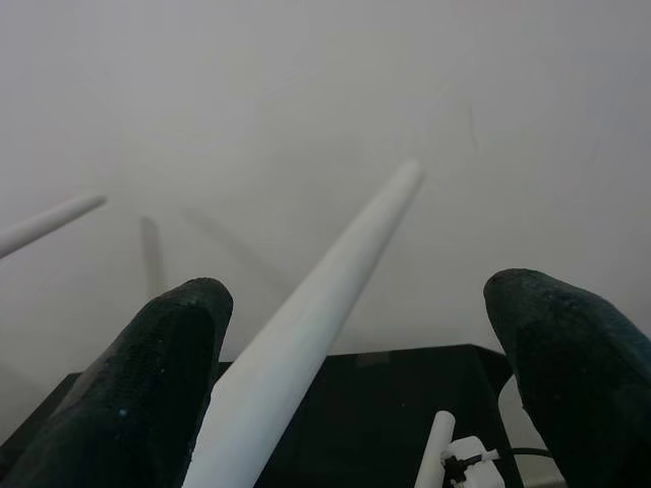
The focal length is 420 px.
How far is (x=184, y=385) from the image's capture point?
0.072 m

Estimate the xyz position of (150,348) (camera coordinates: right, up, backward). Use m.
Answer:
(-0.029, -0.017, -0.067)

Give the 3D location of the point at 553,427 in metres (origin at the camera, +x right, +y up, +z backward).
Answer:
(0.041, -0.033, -0.074)

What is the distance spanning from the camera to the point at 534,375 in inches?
3.07

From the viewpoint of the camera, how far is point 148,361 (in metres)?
0.066

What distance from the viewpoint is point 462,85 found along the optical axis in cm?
45.9

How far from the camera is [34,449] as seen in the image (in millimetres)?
54

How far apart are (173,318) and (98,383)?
0.016 meters

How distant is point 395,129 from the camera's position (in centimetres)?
47.9

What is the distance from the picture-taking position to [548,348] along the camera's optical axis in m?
0.074

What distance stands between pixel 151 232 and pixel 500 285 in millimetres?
529

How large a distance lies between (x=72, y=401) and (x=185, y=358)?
0.018m

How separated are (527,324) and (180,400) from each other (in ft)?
0.215

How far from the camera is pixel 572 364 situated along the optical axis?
0.069m

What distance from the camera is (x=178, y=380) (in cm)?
7.0

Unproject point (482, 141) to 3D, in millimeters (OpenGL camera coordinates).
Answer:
(180, 119, -482)

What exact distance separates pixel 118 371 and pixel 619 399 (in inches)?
2.97
